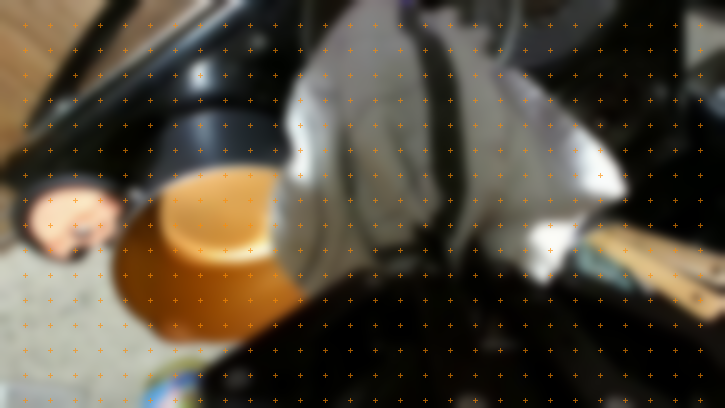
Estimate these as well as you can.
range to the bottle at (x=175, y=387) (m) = 0.680
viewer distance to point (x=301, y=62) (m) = 0.438
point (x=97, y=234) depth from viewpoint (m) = 0.302
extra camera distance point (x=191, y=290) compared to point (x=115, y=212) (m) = 0.189
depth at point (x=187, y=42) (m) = 0.394
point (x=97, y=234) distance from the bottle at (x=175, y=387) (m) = 0.483
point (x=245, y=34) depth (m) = 0.405
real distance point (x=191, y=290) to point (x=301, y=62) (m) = 0.290
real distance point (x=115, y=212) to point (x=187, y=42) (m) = 0.186
